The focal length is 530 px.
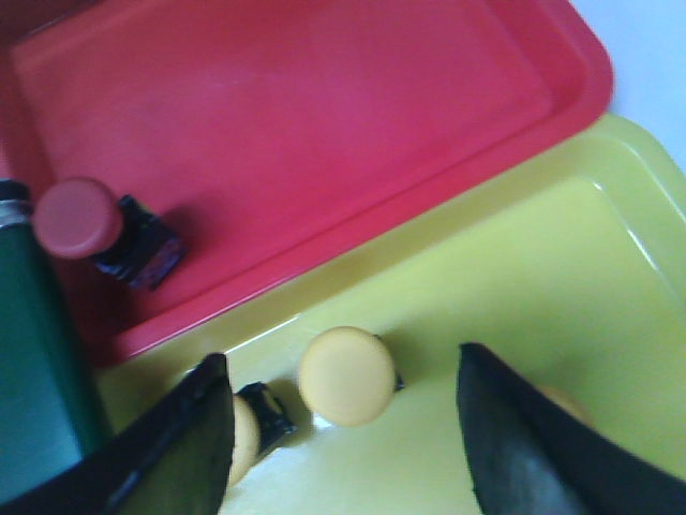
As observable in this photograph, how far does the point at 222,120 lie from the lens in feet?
1.07

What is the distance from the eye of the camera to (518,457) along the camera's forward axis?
3.20 inches

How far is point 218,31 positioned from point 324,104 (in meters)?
0.09

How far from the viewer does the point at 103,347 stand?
10.27 inches

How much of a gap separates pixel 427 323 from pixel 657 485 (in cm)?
21.8

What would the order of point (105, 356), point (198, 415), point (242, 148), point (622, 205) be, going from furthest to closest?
point (242, 148), point (622, 205), point (105, 356), point (198, 415)

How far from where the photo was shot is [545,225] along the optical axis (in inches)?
11.29

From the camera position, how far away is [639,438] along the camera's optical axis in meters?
0.25

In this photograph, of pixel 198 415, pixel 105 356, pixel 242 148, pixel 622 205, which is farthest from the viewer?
pixel 242 148

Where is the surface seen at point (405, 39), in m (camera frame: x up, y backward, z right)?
(0.126, -0.325, 0.041)

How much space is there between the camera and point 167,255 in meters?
0.29

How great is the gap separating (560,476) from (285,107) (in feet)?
0.94

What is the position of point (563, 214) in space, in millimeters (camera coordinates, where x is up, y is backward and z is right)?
(17, -287, 121)

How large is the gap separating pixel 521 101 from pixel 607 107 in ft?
0.16

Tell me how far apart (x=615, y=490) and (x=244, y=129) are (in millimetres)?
292

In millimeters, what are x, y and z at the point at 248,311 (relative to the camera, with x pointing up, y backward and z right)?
(-34, -271, -47)

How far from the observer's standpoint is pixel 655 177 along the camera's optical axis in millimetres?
260

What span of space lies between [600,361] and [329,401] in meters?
0.15

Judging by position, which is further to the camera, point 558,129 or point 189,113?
point 189,113

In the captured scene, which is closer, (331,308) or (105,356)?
(105,356)

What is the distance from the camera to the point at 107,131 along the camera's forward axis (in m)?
0.33

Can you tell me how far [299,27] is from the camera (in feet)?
1.10

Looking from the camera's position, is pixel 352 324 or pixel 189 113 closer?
pixel 352 324
